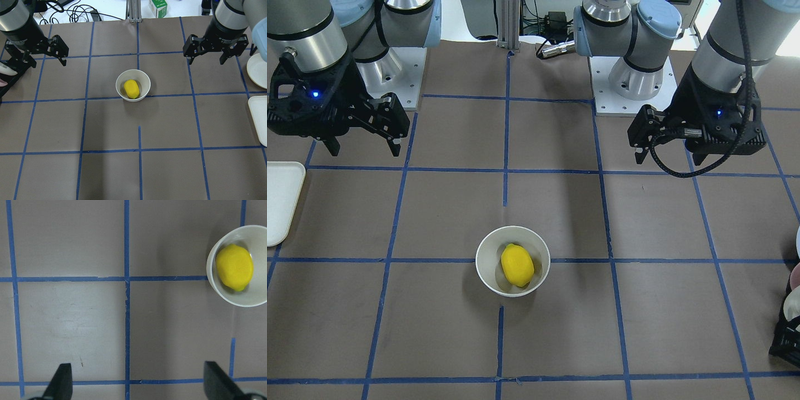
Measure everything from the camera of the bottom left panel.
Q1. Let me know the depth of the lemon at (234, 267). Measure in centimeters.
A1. 40.9 centimeters.

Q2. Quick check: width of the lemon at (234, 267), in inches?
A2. 3.0 inches.

